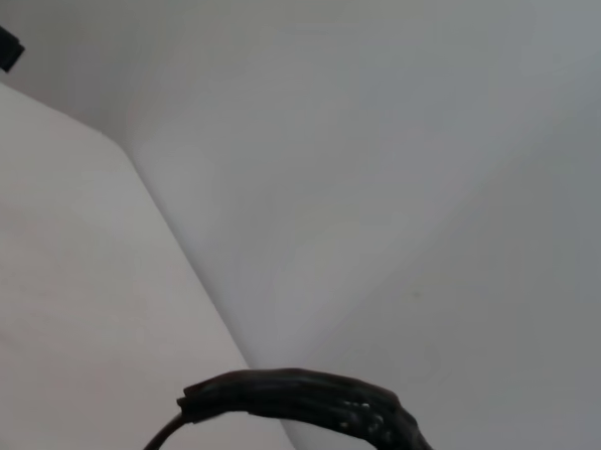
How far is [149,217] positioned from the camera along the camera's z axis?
2.223 feet

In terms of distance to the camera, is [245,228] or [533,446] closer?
[533,446]

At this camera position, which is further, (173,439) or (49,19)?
(49,19)

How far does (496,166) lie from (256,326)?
0.264 meters

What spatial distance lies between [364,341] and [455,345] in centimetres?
7.9

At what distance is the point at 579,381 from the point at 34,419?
13.26 inches

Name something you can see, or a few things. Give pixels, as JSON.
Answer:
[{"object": "ridged handle", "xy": [306, 398]}]

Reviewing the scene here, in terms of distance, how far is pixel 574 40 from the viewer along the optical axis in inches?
18.23

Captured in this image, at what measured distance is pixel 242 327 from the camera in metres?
0.591

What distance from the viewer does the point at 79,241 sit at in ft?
1.741

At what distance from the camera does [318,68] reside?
61.7 cm

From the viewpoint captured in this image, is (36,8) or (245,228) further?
(36,8)

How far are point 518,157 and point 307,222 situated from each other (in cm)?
20.0

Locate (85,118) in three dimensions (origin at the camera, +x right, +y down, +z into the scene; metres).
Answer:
(-0.303, -0.151, 0.866)

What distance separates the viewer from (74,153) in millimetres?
680

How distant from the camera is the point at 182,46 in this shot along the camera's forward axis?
2.512 ft

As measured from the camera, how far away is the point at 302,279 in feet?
1.850

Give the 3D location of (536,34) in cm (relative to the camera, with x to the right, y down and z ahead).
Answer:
(18.5, -15.0, 48.4)
